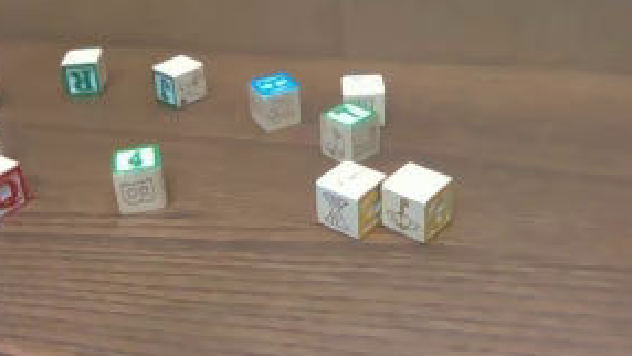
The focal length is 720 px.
farther target (the point at <222, 54>, the point at <611, 153>):
point at <222, 54>
farthest of the point at <219, 129> and the point at <219, 29>:
point at <219, 29>
camera-to-point at <527, 29> distance (metres):
0.580
range the point at <531, 155> to the point at <332, 89> (metres):
0.177
distance the point at <219, 29> to the point at <611, 153> (metres):
0.366
distance from camera to the point at <531, 155> (metres):
0.479
